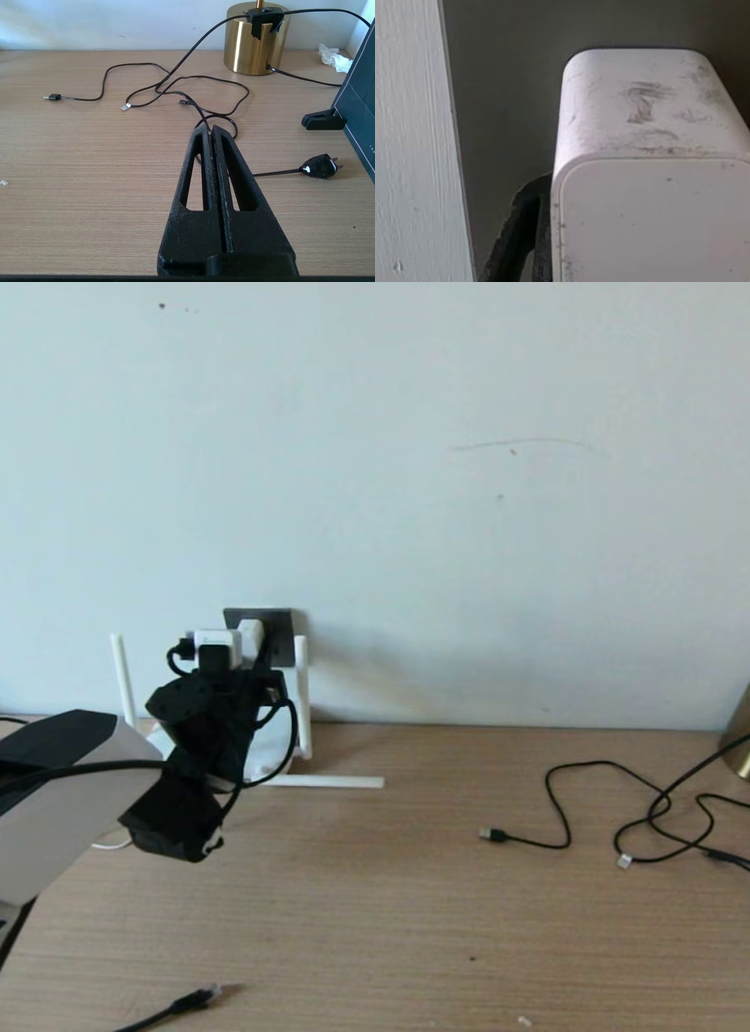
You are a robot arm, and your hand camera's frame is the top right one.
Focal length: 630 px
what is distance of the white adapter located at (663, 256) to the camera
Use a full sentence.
The white adapter located at (663, 256) sits 9.1cm from the camera.
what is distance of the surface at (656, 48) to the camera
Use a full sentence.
The surface at (656, 48) sits 12.6cm from the camera.
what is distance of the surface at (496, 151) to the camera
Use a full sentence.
The surface at (496, 151) sits 13.6cm from the camera.
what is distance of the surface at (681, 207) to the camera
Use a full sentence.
The surface at (681, 207) sits 8.8cm from the camera.
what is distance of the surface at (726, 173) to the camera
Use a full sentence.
The surface at (726, 173) sits 8.5cm from the camera.
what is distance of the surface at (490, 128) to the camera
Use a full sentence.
The surface at (490, 128) sits 13.4cm from the camera.
